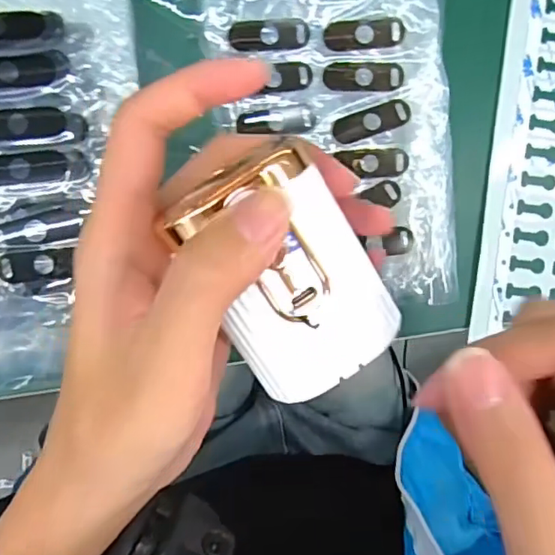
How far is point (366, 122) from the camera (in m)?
0.293
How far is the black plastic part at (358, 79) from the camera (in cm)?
28.9
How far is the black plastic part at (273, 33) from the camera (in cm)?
28.8
